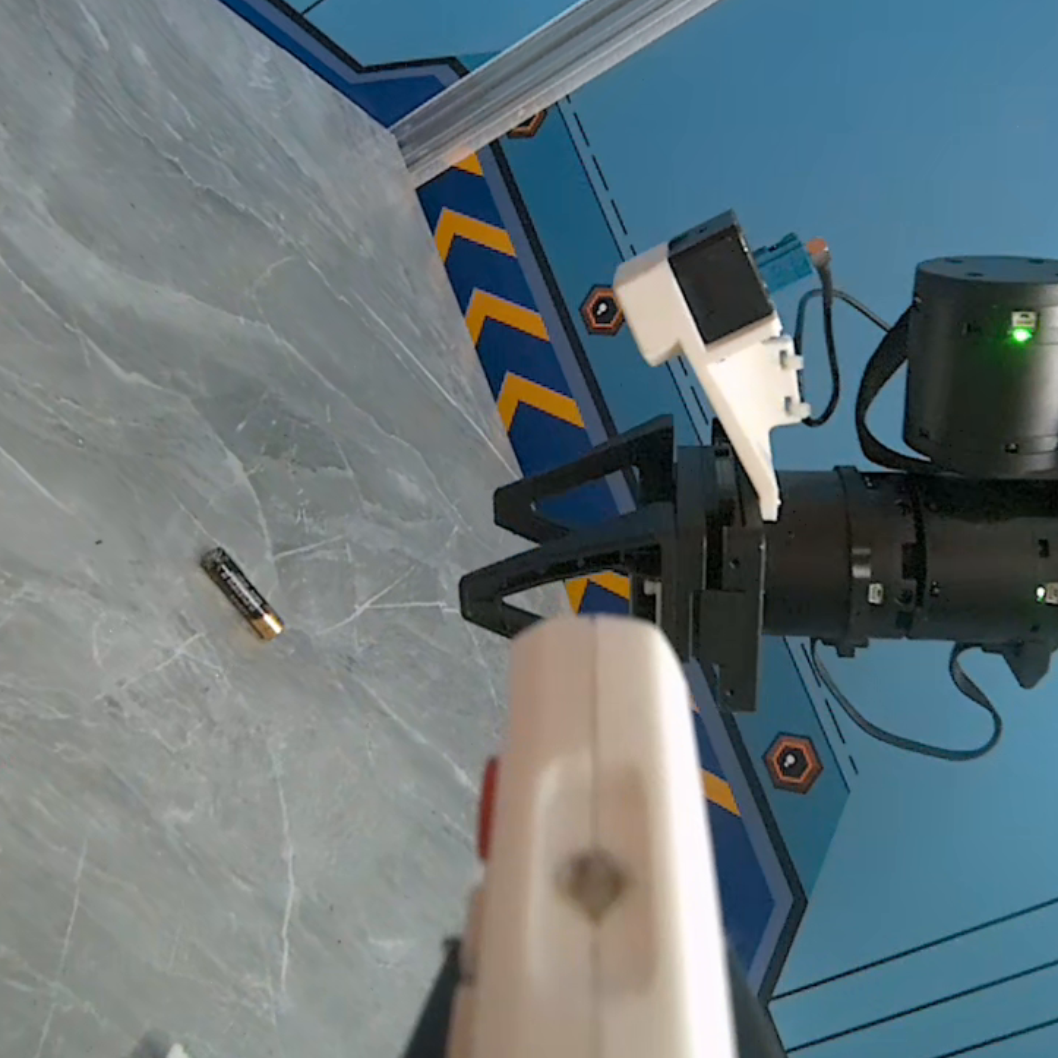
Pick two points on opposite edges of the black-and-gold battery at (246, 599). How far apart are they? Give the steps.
Real size ≈ 4.5 cm
Opposite edges: (206, 551), (276, 635)
Size in the image = sqrt((276 - 206)^2 + (635 - 551)^2) = 109 px
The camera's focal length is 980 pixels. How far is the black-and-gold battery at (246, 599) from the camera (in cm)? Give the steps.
Distance from the camera = focal length * real size / size in the image = 980 * 4.5 / 109 = 40.5 cm
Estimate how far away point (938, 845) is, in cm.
76.2
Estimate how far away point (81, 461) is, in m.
0.37
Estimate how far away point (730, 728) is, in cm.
82.2
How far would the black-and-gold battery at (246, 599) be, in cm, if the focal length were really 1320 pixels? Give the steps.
Distance from the camera = focal length * real size / size in the image = 1320 * 4.5 / 109 = 54.5 cm
